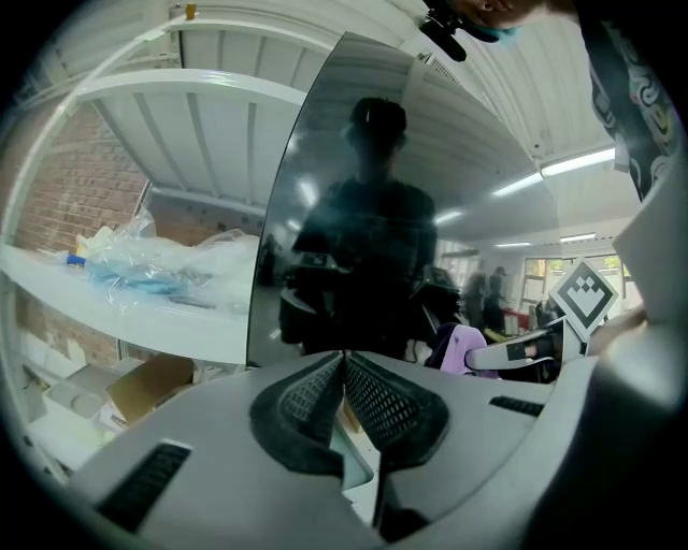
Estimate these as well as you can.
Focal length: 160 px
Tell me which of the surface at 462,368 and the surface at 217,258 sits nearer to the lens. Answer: The surface at 462,368
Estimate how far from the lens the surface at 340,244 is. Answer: About 0.158 meters
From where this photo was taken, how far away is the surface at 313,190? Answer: About 0.151 meters
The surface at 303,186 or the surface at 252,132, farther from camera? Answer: The surface at 252,132
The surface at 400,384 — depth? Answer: About 0.064 meters
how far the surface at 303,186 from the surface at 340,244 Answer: About 0.070 meters
